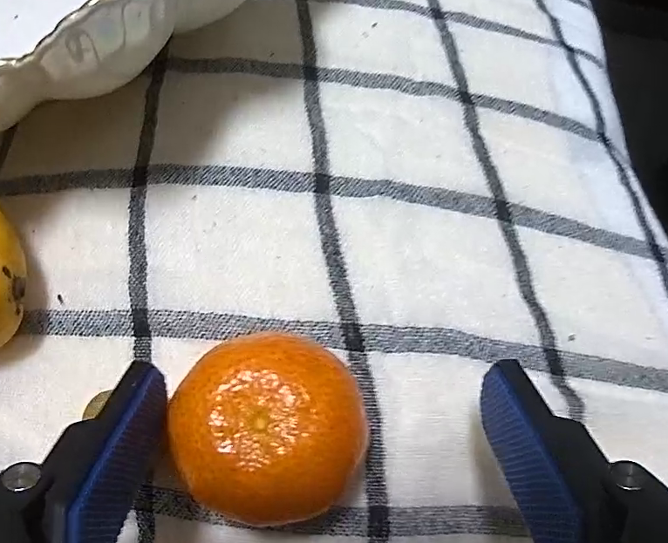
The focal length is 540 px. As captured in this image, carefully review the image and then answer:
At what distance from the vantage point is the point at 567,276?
16.5 cm

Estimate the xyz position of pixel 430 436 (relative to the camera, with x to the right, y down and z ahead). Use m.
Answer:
(0.026, 0.045, 0.141)

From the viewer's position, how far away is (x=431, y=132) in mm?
188

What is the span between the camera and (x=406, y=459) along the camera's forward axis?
5.43 inches

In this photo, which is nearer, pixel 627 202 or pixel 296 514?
pixel 296 514

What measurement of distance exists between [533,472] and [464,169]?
0.119 metres

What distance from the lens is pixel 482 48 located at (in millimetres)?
211

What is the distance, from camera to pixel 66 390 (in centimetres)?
13.9

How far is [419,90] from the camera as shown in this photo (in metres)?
0.196

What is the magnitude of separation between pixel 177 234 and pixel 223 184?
23 millimetres

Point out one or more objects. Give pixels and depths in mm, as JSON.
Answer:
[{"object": "checked cloth", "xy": [402, 165], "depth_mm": 180}, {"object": "large tangerine", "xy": [266, 428], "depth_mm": 107}]

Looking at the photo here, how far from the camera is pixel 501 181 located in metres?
0.180

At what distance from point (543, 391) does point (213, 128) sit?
140 mm

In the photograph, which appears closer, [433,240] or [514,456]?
[514,456]

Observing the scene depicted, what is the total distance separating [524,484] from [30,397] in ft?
0.432

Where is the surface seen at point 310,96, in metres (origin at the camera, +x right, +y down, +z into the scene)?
(-0.009, -0.065, 0.192)

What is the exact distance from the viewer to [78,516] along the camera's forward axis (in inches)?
2.74

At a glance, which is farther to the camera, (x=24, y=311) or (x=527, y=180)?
(x=527, y=180)
